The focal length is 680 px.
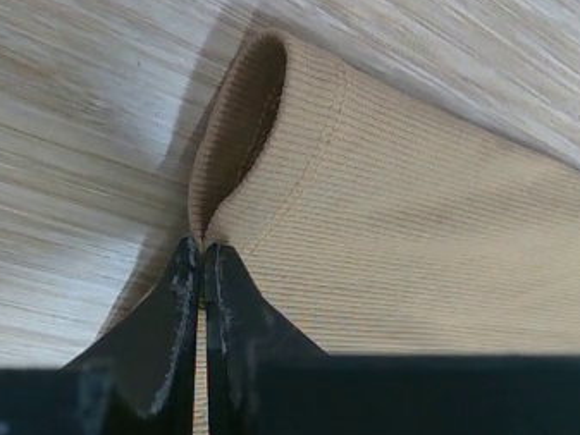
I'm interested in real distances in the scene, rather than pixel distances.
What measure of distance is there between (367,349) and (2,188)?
117mm

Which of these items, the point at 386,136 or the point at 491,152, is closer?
the point at 386,136

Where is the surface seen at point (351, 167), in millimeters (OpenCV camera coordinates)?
(14, -12, 163)

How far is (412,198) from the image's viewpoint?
0.18m

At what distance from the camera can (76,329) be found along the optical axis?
15.7cm

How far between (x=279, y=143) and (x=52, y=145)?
0.160 ft

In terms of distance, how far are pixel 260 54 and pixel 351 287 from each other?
7.4cm

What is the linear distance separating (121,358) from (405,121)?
0.341 feet

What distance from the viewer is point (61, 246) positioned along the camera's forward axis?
0.479 feet

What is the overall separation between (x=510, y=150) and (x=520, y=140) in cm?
1.1

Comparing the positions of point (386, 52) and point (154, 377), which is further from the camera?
point (386, 52)

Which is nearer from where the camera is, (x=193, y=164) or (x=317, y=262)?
(x=193, y=164)

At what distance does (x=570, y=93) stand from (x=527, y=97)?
1.6cm

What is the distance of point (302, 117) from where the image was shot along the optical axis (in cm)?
14.8

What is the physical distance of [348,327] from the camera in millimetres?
196

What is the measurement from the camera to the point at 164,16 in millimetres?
134

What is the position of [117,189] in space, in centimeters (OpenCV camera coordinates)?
(-3.8, -0.6, 14.6)

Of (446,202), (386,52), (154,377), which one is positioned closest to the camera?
(154,377)

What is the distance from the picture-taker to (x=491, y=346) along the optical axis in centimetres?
23.5

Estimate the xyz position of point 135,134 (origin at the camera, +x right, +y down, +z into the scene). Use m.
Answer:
(-0.033, -0.018, 0.143)

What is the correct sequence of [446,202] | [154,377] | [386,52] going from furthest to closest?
1. [446,202]
2. [386,52]
3. [154,377]

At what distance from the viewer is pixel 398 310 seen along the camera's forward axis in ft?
0.67

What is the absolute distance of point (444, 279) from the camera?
0.20 meters
